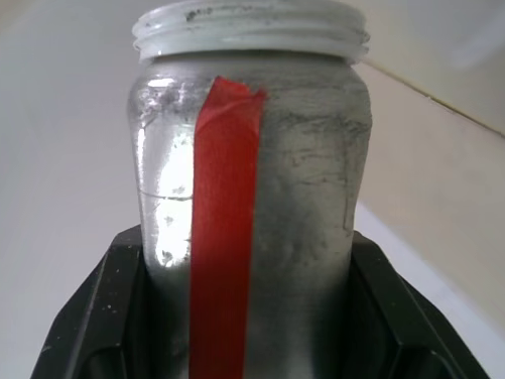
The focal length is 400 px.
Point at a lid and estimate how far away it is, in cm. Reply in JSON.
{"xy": [267, 22], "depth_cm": 5.8}
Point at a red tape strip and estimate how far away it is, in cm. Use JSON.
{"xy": [227, 131], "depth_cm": 5.8}
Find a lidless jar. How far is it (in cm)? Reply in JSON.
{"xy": [291, 47], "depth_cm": 5.9}
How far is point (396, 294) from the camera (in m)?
0.066
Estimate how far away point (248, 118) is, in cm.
5.8
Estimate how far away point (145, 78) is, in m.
0.066
